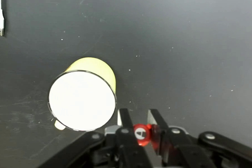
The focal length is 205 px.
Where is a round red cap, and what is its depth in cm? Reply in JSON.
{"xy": [141, 134], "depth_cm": 15.8}
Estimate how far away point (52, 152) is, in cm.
45.7
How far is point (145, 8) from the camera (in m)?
0.302
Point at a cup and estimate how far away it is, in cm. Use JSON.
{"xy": [82, 100], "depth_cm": 28.4}
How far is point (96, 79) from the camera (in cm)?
26.6
